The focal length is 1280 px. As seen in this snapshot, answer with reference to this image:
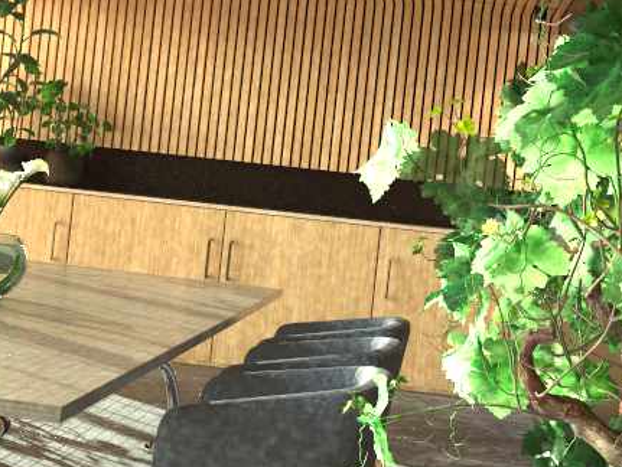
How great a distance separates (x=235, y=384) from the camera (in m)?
4.19

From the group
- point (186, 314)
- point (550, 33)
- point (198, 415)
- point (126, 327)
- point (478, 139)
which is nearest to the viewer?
point (478, 139)

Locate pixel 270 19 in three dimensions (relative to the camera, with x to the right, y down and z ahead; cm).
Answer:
(-34, -179, 1060)

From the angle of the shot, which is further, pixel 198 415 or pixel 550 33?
pixel 550 33

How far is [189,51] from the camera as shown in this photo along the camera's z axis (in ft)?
35.0

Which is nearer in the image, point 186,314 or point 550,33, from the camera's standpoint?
point 186,314

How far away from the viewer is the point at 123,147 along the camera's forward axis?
423 inches

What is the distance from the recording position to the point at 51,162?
407 inches

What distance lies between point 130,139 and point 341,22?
2.02m

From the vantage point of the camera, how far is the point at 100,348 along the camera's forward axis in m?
3.84

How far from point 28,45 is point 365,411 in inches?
375

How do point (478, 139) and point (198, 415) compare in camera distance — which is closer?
point (478, 139)

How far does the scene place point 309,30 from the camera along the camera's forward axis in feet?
34.7

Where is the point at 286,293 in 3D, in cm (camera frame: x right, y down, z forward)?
(-19, 47, 1002)

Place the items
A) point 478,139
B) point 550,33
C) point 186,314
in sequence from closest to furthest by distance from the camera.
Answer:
1. point 478,139
2. point 186,314
3. point 550,33

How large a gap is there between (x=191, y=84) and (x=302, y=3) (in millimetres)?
1147

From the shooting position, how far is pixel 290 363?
4.46 meters

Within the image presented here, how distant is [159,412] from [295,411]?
449 centimetres

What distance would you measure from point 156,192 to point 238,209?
1.19 meters

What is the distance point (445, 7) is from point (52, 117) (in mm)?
3336

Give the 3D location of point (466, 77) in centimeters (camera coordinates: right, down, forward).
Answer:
(128, -128, 1044)

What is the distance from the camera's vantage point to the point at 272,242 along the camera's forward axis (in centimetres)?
1003

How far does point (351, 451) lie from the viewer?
3580mm
